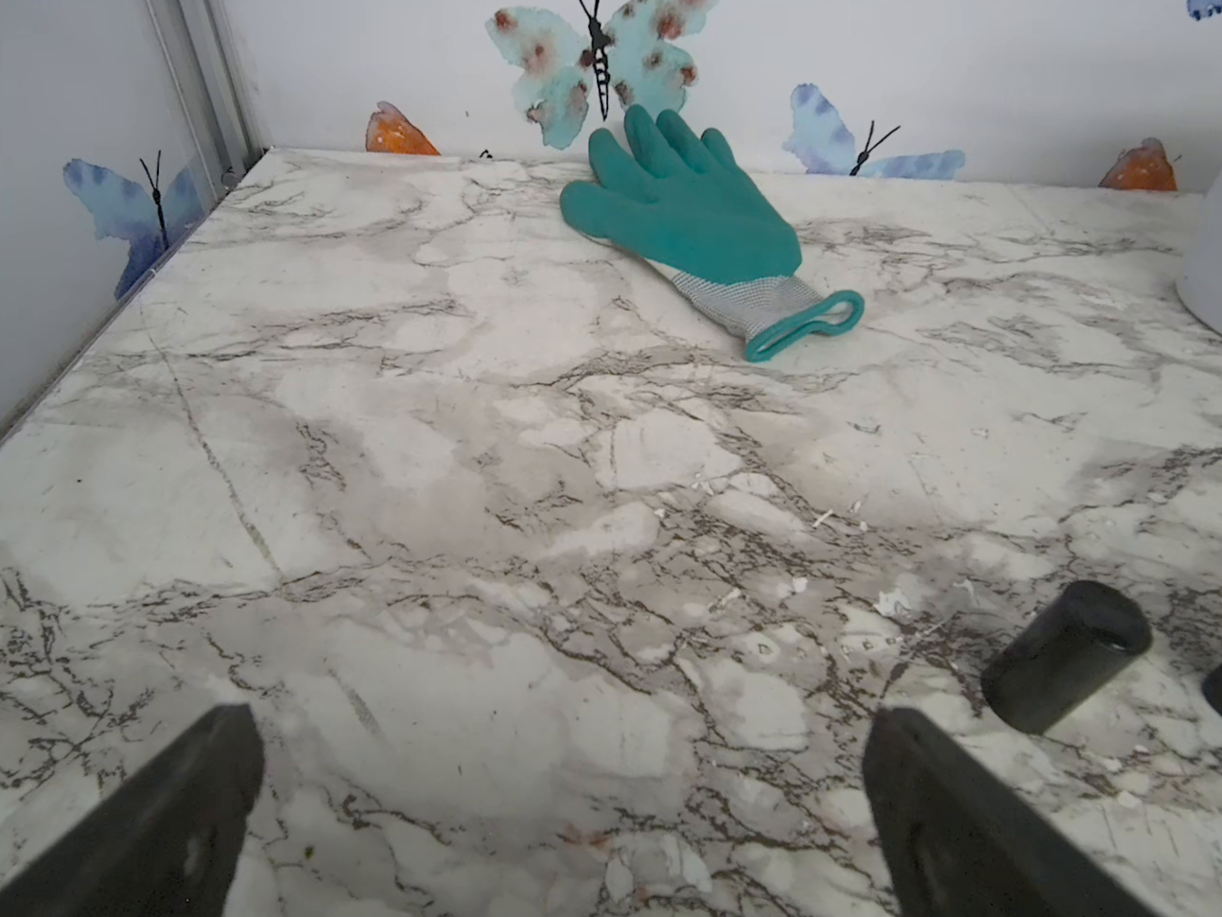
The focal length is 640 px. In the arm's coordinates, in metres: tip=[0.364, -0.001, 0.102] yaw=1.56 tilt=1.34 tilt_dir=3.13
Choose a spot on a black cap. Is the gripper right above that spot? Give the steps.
Black cap: pixel (1087, 634)
Spot straight below the gripper: (551, 905)
Offset right in the image ≈ 0.130 m
Offset up in the image ≈ 0.039 m
Image right, in the arm's axes = (cos(yaw), sin(yaw)) = (cos(1.56), sin(1.56)) = (0.011, 1.000)
Image up, in the arm's axes = (-sin(yaw), cos(yaw)) = (-1.000, 0.011)
Move = offset right · image right + offset up · image up = 0.130 · (0.011, 1.000) + 0.039 · (-1.000, 0.011) = (-0.038, 0.130) m
Goal = tip + move = (0.364, -0.001) + (-0.038, 0.130) = (0.326, 0.129) m
Distance to move = √((-0.038)² + 0.130²) = 0.135 m
Lined up (within 0.02 m)? 0.135 ≥ 0.02, so no
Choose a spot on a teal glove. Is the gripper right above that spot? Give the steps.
Teal glove: pixel (671, 204)
Spot straight below the gripper: (551, 905)
Offset right in the image ≈ 0.067 m
Offset up in the image ≈ 0.303 m
Image right, in the arm's axes = (cos(yaw), sin(yaw)) = (cos(1.56), sin(1.56)) = (0.011, 1.000)
Image up, in the arm's axes = (-sin(yaw), cos(yaw)) = (-1.000, 0.011)
Move = offset right · image right + offset up · image up = 0.067 · (0.011, 1.000) + 0.303 · (-1.000, 0.011) = (-0.302, 0.070) m
Goal = tip + move = (0.364, -0.001) + (-0.302, 0.070) = (0.062, 0.069) m
Distance to move = √((-0.302)² + 0.070²) = 0.310 m
Lined up (within 0.02 m)? 0.310 ≥ 0.02, so no
